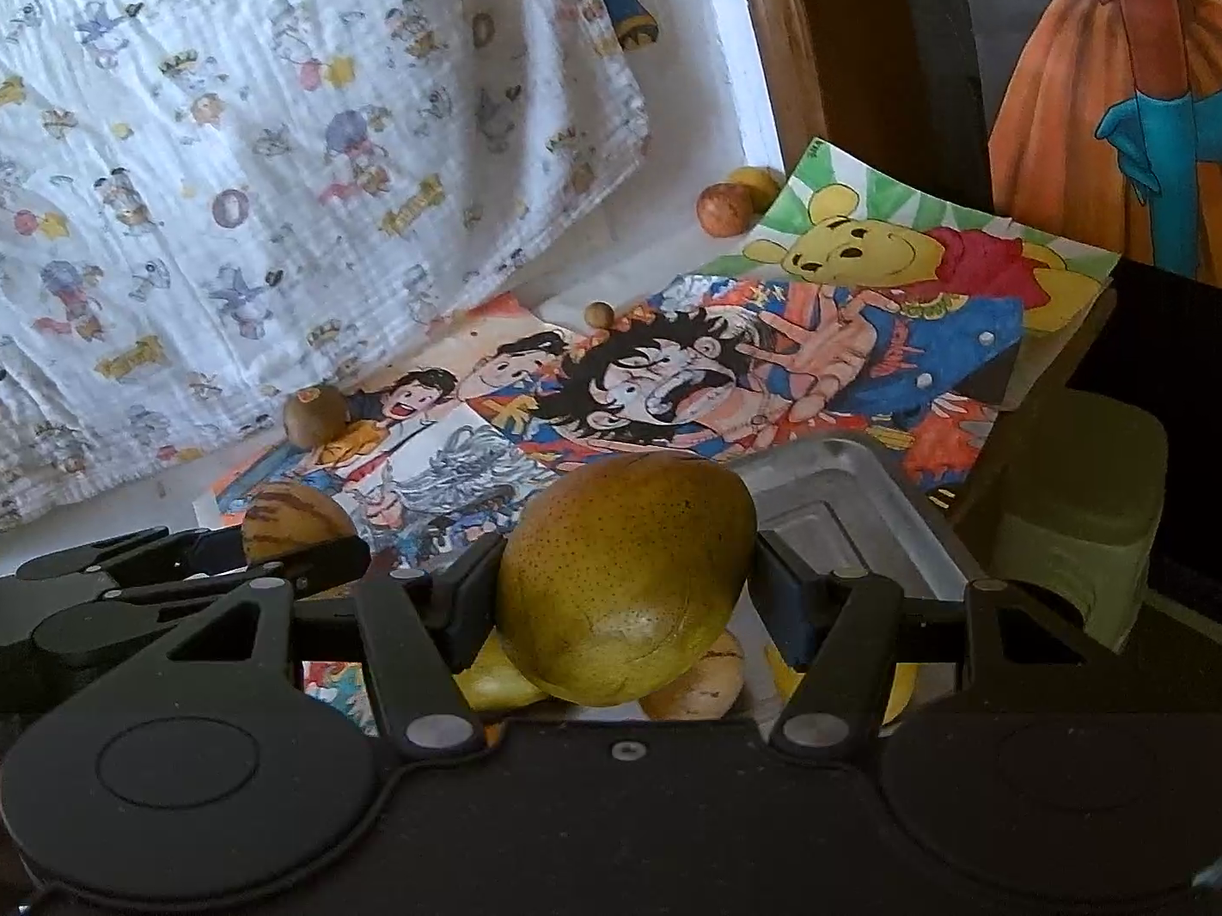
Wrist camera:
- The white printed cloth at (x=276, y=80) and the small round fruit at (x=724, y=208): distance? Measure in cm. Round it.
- Just about 49 centimetres.
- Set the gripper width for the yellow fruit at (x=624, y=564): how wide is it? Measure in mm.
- It's about 44 millimetres across.
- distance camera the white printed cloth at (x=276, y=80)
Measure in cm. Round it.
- It's 45 centimetres away.
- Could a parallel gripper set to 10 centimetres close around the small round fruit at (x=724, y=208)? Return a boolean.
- true
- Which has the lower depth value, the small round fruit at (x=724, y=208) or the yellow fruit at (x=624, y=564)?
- The yellow fruit, I think.
